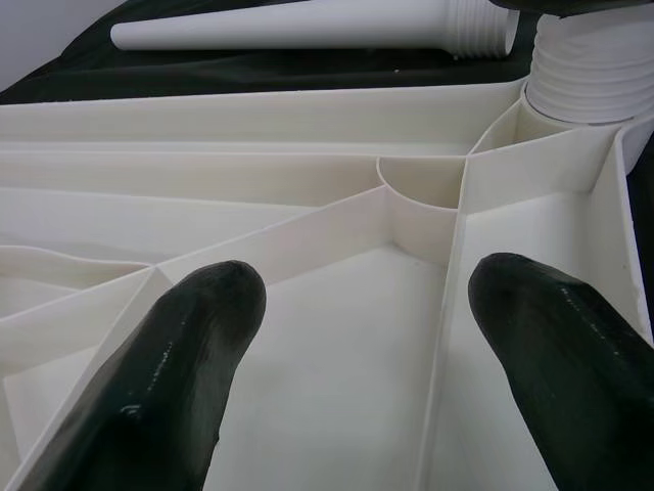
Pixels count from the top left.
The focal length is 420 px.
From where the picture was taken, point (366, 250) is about 177mm away.
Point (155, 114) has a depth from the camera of 256mm.
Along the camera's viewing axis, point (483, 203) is 173mm out.
